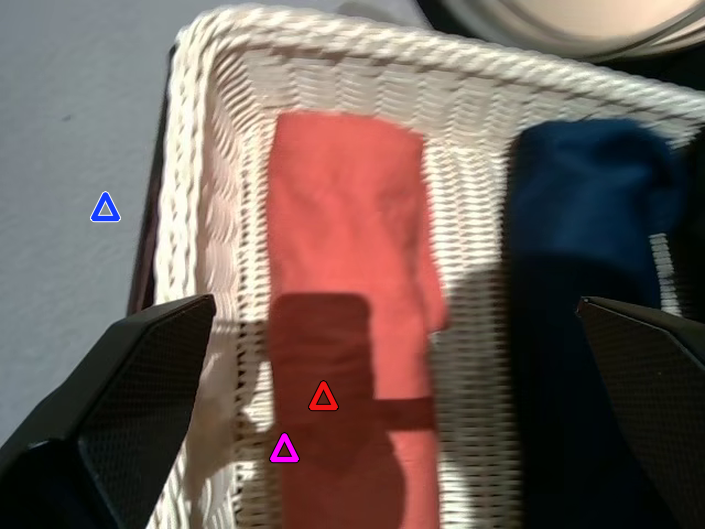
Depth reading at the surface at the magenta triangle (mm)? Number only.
205
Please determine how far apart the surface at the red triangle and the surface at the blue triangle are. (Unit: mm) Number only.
171
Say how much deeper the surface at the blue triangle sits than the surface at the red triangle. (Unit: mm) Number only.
52
